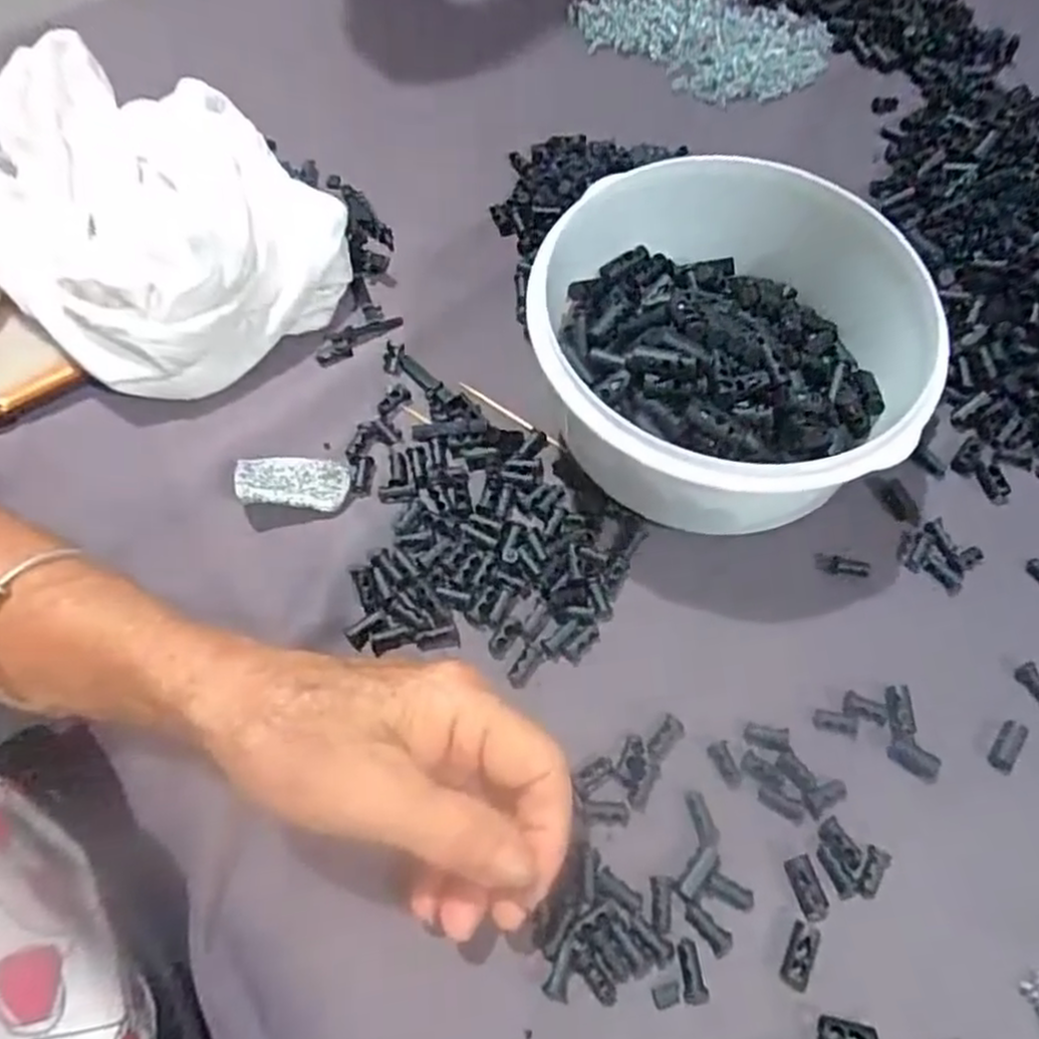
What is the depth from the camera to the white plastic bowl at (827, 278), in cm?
32.8
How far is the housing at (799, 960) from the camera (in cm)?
25.8
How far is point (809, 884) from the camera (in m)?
0.27
